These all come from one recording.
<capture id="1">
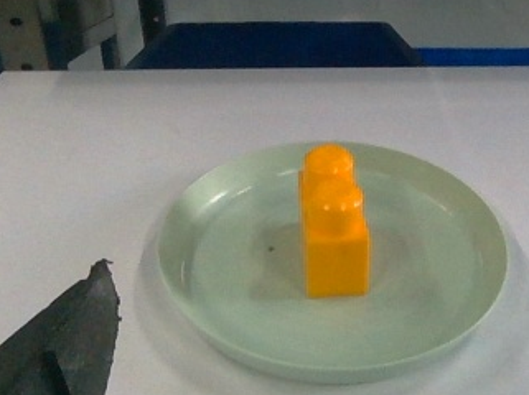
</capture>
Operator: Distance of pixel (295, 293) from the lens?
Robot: About 329 millimeters.
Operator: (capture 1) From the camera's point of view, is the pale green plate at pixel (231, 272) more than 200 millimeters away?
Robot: Yep.
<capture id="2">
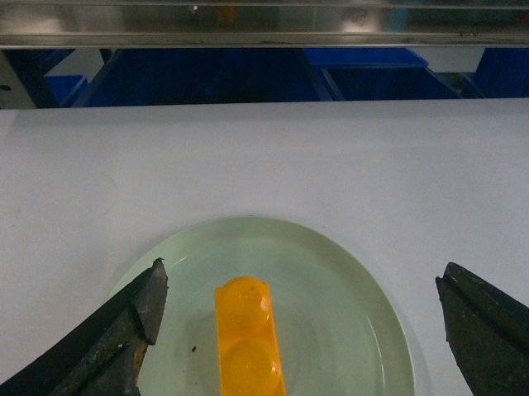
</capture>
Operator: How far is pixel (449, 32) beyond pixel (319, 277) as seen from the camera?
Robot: Around 75 millimeters, I think.
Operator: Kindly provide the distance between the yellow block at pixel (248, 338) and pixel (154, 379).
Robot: Looks like 69 millimeters.
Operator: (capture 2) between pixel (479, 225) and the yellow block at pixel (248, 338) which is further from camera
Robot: Pixel (479, 225) lies farther out.
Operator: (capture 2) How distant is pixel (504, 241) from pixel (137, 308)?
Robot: Around 291 millimeters.
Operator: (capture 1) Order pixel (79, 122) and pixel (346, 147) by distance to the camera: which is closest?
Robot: That would be pixel (346, 147).
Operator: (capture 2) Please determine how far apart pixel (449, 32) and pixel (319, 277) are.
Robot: I'd say 256 millimeters.
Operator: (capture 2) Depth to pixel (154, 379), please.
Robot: 183 millimeters or so.
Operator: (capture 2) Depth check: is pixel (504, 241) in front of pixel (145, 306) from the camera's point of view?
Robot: Nope.
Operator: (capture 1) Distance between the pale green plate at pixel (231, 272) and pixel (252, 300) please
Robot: It's about 23 millimeters.
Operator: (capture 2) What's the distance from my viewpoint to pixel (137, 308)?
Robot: Somewhere near 82 millimeters.
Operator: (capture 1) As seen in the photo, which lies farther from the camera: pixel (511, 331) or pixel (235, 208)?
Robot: Probably pixel (235, 208).
